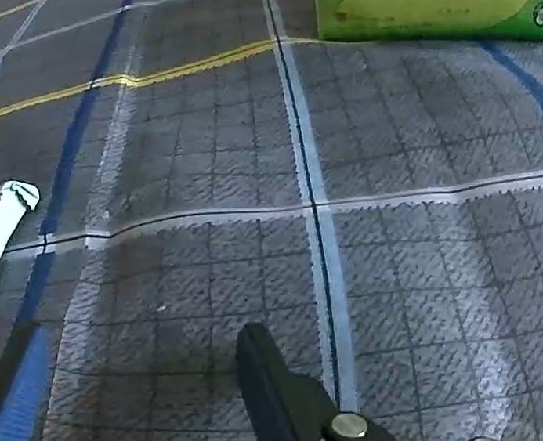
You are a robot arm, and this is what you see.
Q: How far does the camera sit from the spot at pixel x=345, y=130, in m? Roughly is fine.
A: About 0.18 meters.
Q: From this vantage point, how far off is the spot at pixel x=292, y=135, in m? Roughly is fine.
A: About 0.19 meters.
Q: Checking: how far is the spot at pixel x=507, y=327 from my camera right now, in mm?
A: About 123 millimeters.
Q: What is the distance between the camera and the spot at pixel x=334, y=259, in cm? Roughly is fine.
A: About 15 centimeters.
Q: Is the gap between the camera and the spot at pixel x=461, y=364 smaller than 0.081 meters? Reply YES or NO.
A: NO.
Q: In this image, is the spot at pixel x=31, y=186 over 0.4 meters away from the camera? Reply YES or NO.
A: NO.
